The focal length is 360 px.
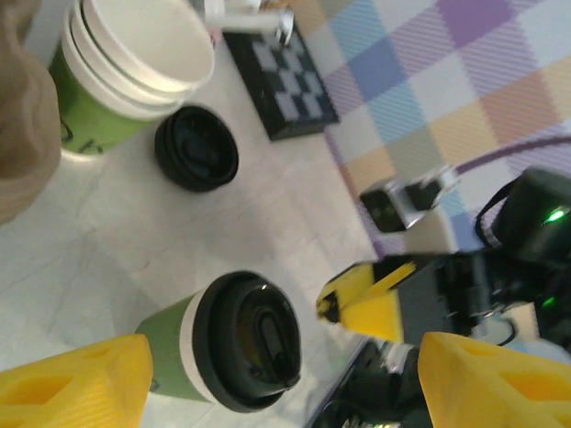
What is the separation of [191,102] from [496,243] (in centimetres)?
35.9

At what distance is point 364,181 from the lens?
740 millimetres

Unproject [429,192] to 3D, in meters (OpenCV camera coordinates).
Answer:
(0.108, -0.017, 0.272)

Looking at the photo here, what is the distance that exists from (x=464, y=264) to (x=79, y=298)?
28.5 centimetres

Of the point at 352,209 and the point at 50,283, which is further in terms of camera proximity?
the point at 352,209

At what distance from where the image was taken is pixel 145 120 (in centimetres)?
25.5

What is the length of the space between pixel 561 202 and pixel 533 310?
0.108 m

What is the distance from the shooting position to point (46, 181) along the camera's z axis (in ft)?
0.648

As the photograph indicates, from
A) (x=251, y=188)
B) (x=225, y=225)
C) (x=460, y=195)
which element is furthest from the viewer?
(x=460, y=195)

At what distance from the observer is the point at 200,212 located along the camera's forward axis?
1.287 feet

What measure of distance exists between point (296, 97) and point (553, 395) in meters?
0.544

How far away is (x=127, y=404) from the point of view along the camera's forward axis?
0.261 ft

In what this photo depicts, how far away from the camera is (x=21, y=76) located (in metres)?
0.209

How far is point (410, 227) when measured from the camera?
28.5 centimetres

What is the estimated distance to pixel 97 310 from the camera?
27.8cm

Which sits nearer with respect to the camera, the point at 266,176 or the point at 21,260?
the point at 21,260

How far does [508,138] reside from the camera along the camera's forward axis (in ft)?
1.952

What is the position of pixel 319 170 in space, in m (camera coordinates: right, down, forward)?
(0.058, -0.075, 0.627)

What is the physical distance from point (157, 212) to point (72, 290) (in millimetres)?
107

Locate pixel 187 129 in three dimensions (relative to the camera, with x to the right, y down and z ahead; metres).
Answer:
(-0.102, -0.088, 0.374)

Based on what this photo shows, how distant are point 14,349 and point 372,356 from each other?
0.452m

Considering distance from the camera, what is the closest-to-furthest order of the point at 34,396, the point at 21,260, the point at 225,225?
the point at 34,396, the point at 21,260, the point at 225,225

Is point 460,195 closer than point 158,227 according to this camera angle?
No
